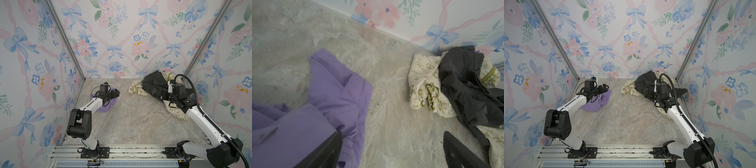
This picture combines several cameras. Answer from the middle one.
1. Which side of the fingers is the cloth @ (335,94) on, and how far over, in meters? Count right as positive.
-0.111
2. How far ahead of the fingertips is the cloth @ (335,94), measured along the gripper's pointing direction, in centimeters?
11.2
